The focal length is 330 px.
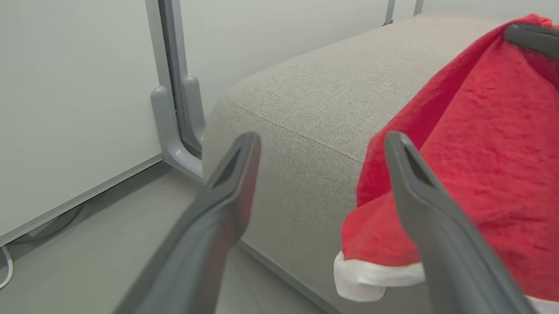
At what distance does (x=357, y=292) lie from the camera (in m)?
0.20

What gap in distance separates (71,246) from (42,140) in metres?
0.22

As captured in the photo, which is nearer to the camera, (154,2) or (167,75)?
(154,2)

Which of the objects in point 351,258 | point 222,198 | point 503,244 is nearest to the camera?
point 222,198

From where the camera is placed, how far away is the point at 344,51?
59.1cm

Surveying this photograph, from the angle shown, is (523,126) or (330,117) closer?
(523,126)

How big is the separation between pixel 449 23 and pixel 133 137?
32.04 inches

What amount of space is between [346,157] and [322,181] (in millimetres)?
41

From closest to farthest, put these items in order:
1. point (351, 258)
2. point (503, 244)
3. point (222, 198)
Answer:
point (222, 198) → point (503, 244) → point (351, 258)

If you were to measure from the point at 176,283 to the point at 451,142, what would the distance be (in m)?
0.16

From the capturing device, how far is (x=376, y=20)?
1364mm

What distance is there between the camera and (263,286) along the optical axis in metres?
0.63

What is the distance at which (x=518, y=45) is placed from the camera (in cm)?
15.9

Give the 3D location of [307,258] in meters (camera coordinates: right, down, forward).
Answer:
(0.040, 0.134, 0.452)

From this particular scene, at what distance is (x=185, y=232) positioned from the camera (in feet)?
0.25

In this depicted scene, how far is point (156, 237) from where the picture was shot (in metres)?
0.72

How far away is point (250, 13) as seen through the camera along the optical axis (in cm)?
83.5

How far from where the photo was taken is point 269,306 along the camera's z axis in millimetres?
601

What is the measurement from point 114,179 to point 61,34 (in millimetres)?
315

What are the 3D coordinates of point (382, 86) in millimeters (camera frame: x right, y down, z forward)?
(150, -101, 454)

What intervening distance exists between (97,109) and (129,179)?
248mm

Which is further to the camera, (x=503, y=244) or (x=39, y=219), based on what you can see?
(x=39, y=219)

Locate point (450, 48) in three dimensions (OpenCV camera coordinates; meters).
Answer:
(0.336, -0.213, 0.587)
